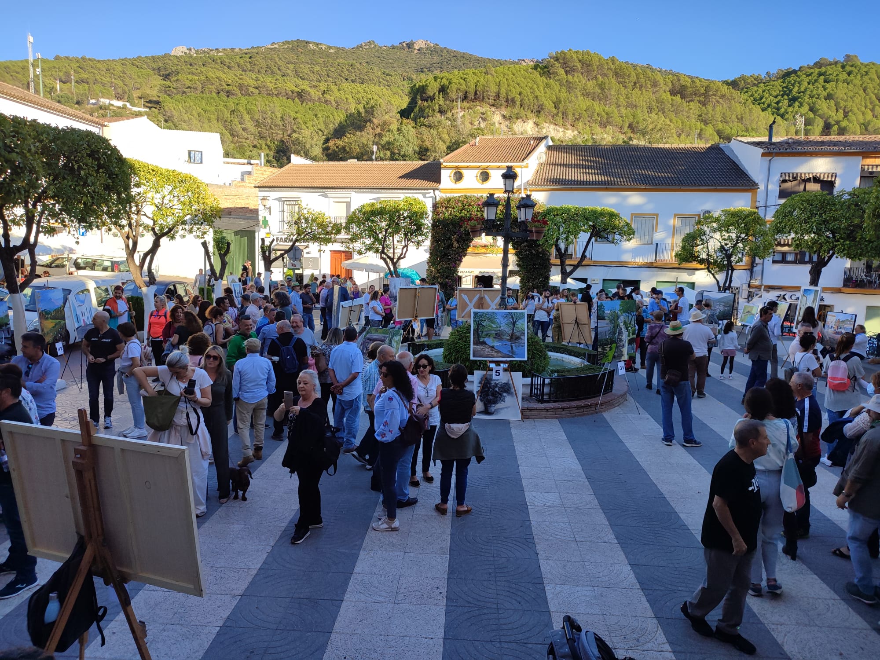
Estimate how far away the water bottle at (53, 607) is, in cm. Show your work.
Edges: (56, 591), (48, 623)
Actual size ≈ 15.1 cm
Size in the image = sqrt((56 - 48)^2 + (623 - 591)^2) = 33 px
Focal length ≈ 620 px
Distance = focal length * actual size / size in the image = 620 * 15.1 / 33 = 283.7 cm
